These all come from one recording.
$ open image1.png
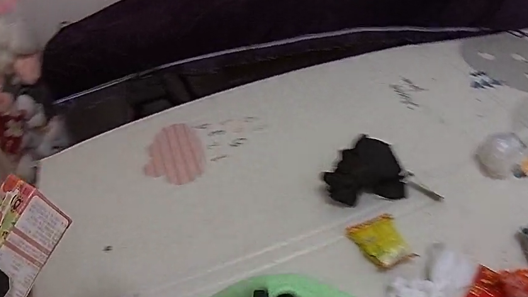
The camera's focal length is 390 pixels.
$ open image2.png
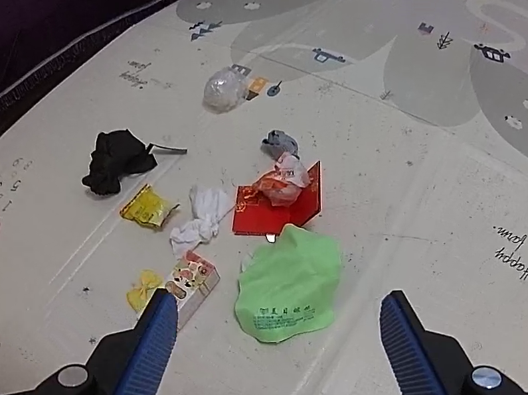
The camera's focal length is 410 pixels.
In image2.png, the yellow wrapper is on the left.
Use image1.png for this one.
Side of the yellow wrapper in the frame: right.
